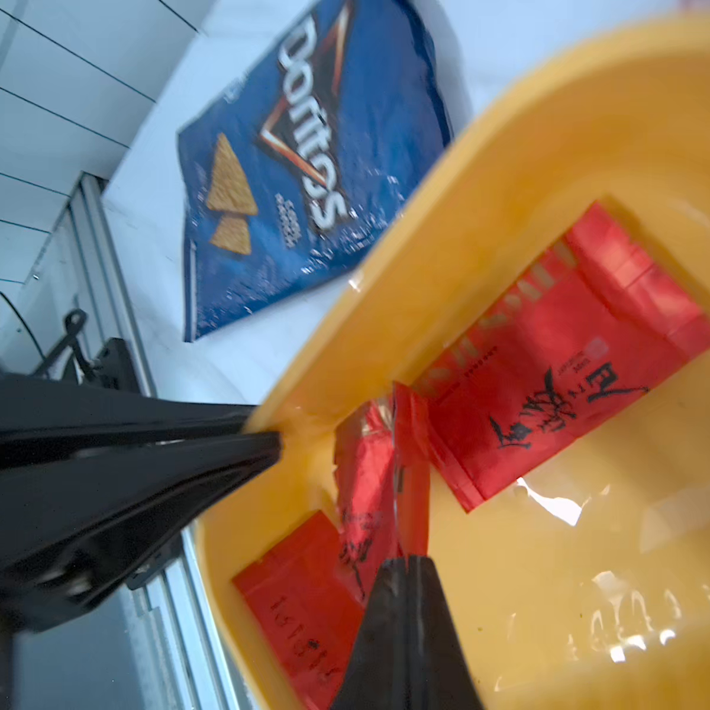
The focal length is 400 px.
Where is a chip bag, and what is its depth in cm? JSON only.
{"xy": [309, 154], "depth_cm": 23.8}
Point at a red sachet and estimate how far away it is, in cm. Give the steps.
Location: (593, 329)
Endpoints: (504, 294), (596, 425)
Span in pixels = sqrt((596 - 504)^2 + (425 - 294)^2) = 160 px
True span ≈ 5.1 cm
Depth = focal length * true span / span in pixels = 400 * 5.1 / 160 = 12.7 cm
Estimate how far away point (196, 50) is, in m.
0.36
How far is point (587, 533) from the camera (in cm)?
16.0
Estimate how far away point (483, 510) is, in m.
0.18
